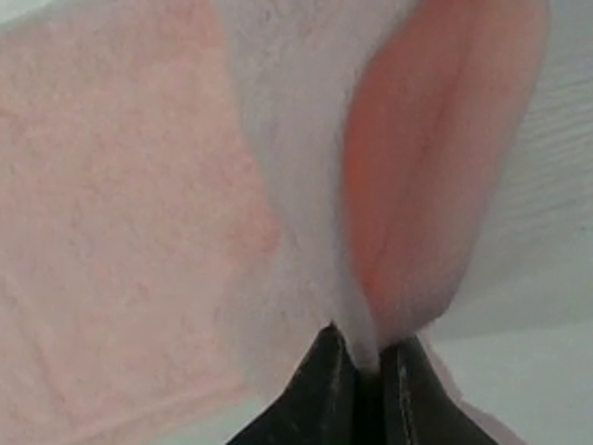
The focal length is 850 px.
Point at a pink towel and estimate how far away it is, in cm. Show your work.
Pixel: (29, 256)
Opposite edges: (17, 25), (160, 432)
Size in the image = √((160 − 17)² + (432 − 25)²) = 431 px
Real size ≈ 16.4 cm
Depth = focal length × real size ÷ size in the image = 850 × 16.4 ÷ 431 = 32.3 cm
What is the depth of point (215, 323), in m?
0.318
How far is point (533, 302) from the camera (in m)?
0.304
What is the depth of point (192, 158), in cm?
29.2
